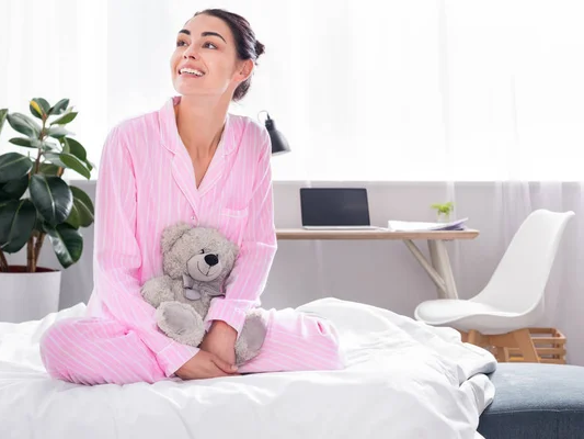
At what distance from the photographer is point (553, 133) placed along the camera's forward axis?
3.61m

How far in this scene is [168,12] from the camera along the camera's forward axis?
3604 mm

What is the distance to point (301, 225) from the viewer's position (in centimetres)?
353

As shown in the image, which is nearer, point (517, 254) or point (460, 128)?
point (517, 254)

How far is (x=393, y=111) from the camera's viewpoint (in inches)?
144

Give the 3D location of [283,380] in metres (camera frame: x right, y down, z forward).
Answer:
(-0.01, 0.26, 1.23)

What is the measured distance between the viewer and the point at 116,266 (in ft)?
4.83

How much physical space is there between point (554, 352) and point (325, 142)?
4.62 ft

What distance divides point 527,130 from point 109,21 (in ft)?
6.73

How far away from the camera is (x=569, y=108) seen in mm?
3611

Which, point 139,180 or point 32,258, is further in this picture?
point 32,258

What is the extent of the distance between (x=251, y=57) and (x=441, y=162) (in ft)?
7.08

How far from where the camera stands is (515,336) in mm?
2753

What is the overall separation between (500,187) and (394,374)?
2.50 metres

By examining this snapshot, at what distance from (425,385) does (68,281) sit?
2626 mm

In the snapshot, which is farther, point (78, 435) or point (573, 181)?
point (573, 181)

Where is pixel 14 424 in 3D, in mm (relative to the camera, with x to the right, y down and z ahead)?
(-414, 305, 1137)

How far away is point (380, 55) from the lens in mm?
3646

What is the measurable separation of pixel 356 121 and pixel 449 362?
2.31 meters

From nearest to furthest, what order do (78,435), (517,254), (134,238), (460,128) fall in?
1. (78,435)
2. (134,238)
3. (517,254)
4. (460,128)

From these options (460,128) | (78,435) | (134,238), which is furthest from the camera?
(460,128)

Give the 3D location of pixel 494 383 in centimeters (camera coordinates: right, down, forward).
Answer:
(42, 34, 156)

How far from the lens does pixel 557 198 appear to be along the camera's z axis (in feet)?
11.6
